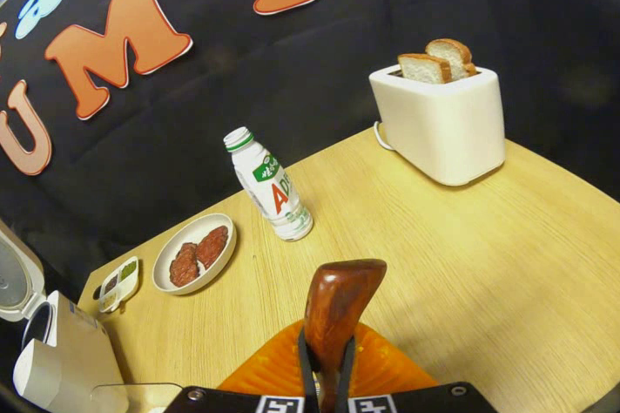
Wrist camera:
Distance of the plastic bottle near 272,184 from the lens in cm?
35.6
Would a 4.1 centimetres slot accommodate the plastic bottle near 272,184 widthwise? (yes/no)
no
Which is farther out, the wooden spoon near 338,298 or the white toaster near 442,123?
white toaster
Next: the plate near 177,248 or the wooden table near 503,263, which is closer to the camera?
wooden table
